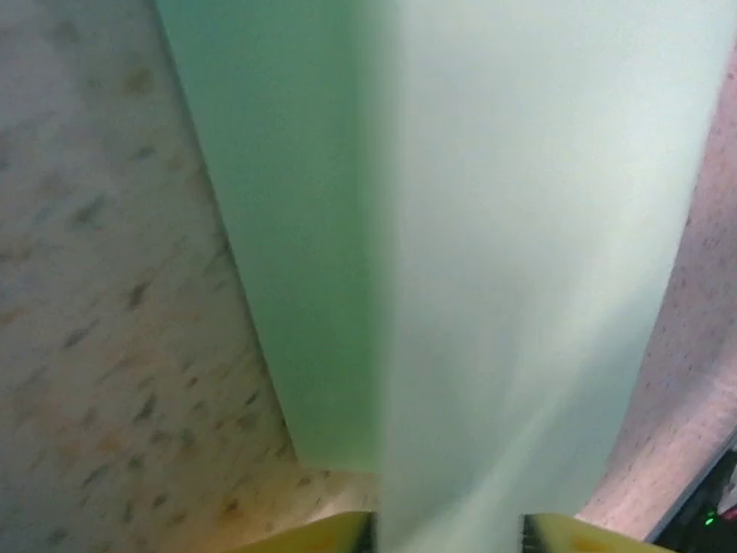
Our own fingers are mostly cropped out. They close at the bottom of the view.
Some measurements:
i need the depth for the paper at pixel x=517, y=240 8.8 cm
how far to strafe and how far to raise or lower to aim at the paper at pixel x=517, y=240 right by 1.0 cm, then up by 4.5 cm
